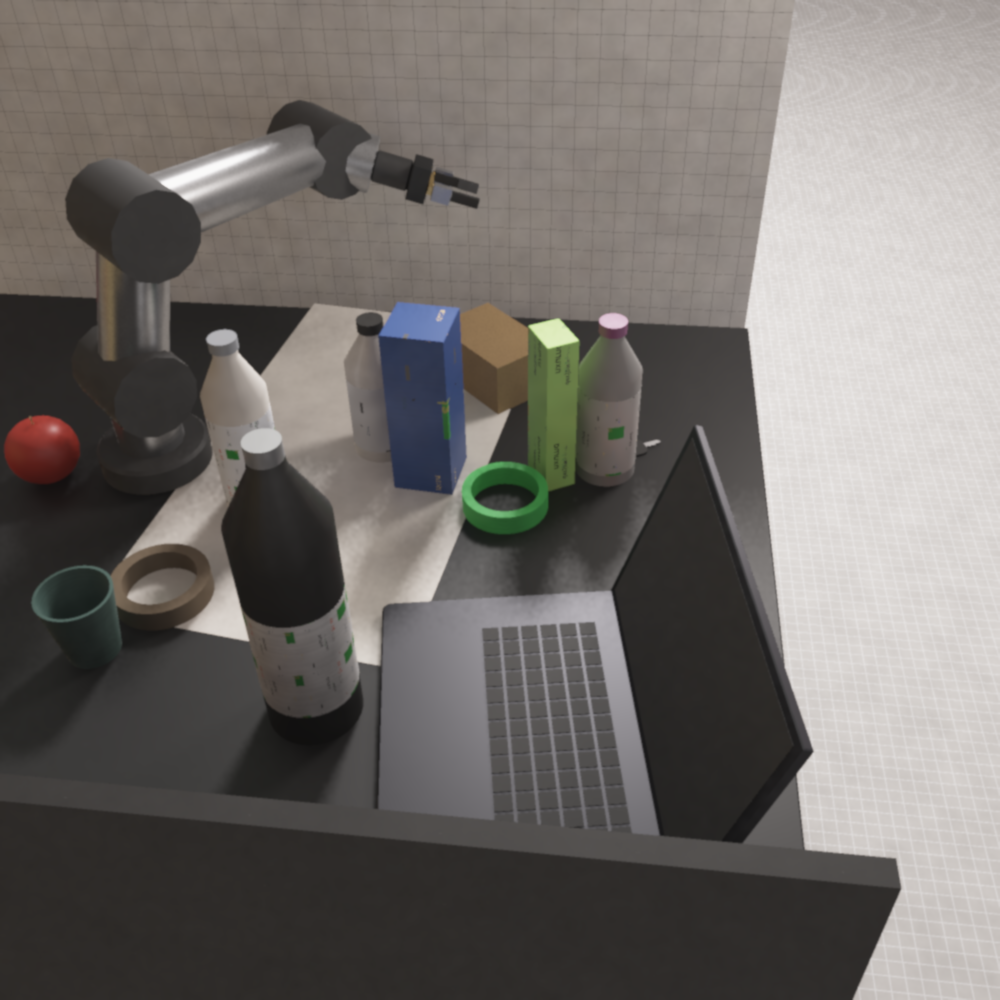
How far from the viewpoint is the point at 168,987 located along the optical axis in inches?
33.39

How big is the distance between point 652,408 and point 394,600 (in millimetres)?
444

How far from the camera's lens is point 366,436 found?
1.241 meters

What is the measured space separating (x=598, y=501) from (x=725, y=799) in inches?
19.10

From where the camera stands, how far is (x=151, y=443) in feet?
3.963

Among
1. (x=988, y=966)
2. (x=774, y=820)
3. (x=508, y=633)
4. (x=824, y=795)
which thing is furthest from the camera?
(x=824, y=795)

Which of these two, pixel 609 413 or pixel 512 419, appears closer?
pixel 609 413

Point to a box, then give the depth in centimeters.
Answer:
[552, 402], 113.7 centimeters

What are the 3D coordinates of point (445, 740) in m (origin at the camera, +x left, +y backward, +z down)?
(0.048, -0.942, 0.213)

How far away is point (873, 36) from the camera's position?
449.6 cm

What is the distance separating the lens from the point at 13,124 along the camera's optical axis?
1.530 m

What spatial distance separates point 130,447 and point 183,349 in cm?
28.9

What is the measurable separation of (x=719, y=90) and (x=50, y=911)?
47.19 inches

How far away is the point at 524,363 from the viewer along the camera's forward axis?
1312 mm

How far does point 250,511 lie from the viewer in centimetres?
79.8

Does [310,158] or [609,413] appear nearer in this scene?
[609,413]

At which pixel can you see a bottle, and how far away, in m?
[292,595], 0.832 m

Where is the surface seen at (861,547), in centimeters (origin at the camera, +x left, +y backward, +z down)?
(-72.4, -213.2, 9.5)

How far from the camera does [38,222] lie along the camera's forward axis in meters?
1.631
